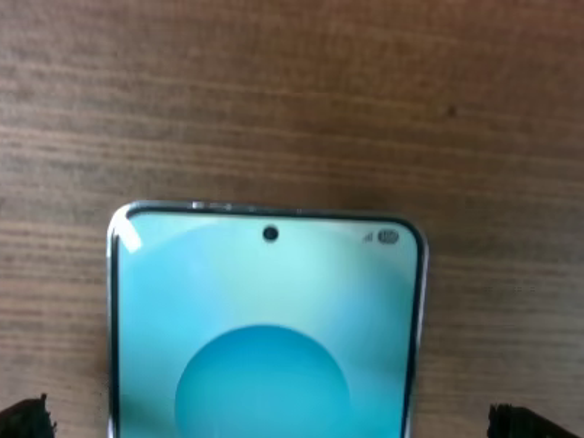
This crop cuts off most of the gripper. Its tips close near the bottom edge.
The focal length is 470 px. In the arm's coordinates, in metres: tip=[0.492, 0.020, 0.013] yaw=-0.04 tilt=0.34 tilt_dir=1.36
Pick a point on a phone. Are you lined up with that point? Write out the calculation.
Phone: at (265, 296)
Spot straight below the gripper: (272, 393)
Error right in the picture ≈ -0.001 m
Error up in the picture ≈ 0.024 m
Picture right, in the arm's axes = (cos(yaw), sin(yaw)) = (cos(-0.04), sin(-0.04)) = (0.999, -0.040)
Picture up, in the arm's axes = (-sin(yaw), cos(yaw)) = (0.040, 0.999)
Move = error right · picture right + error up · picture up = -0.001 · (0.999, -0.040) + 0.024 · (0.040, 0.999) = (0.000, 0.024) m
Target = tip + move = (0.492, 0.020) + (0.000, 0.024) = (0.492, 0.044) m
Distance to move = √(0.000² + 0.024²) = 0.024 m
Lined up (within 0.02 m)? 0.024 ≥ 0.02, so no
